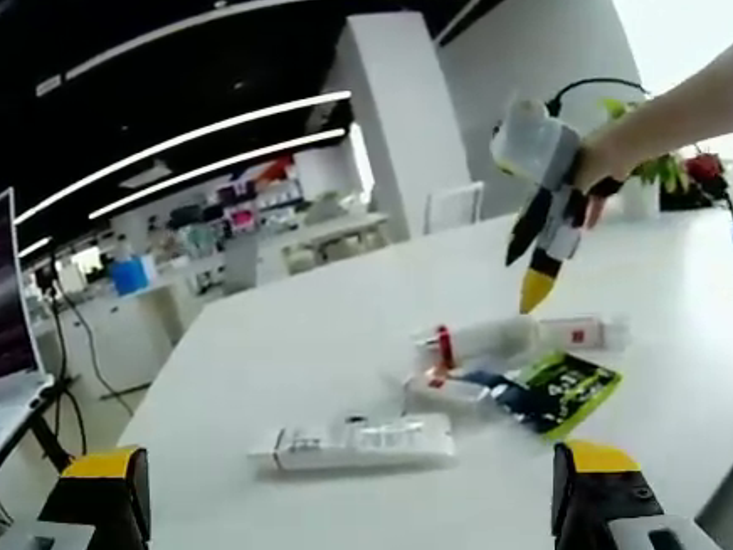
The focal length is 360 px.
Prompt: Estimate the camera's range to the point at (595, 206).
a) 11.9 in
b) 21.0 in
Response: a

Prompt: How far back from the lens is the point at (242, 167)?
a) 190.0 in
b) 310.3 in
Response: a

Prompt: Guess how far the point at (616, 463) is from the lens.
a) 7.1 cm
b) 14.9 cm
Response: a

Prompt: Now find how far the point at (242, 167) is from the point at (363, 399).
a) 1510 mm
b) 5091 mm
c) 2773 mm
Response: b

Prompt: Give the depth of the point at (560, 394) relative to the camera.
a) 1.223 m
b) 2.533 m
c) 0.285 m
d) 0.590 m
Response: c

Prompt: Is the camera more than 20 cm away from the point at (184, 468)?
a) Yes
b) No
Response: a

